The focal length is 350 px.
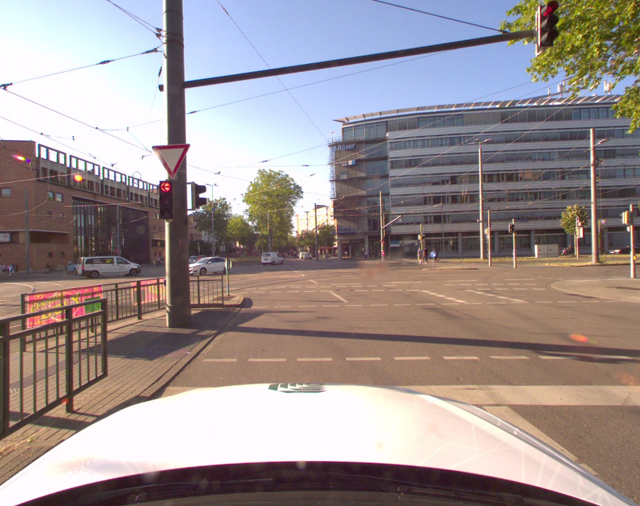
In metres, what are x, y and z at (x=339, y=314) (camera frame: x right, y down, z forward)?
(0.44, 1.51, 8.63)

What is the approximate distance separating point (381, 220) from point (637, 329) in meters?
52.5

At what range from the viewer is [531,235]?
6184cm

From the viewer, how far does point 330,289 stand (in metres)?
14.9

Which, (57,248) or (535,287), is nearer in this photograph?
(535,287)

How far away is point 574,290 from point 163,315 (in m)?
14.3

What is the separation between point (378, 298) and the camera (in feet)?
38.5

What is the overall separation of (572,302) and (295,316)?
8149mm

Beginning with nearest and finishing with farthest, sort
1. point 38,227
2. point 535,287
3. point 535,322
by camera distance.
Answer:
point 535,322
point 535,287
point 38,227

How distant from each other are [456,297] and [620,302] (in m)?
4.26

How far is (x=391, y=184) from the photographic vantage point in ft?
202

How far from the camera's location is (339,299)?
11451mm

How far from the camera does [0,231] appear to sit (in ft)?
159

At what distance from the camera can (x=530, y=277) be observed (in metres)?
18.8

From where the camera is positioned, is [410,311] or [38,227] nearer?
[410,311]

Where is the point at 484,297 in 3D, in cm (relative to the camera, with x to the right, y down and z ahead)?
(534, 144, 1189)

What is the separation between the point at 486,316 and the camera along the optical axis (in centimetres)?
839

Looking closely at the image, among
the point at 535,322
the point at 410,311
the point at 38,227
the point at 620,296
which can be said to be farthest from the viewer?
the point at 38,227

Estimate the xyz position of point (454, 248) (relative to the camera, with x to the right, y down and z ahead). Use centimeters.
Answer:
(2449, -91, 6627)

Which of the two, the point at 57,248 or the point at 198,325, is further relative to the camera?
the point at 57,248

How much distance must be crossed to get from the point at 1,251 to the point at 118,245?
16.0 meters

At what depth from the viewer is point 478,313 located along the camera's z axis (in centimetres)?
898

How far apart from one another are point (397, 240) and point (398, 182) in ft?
33.0
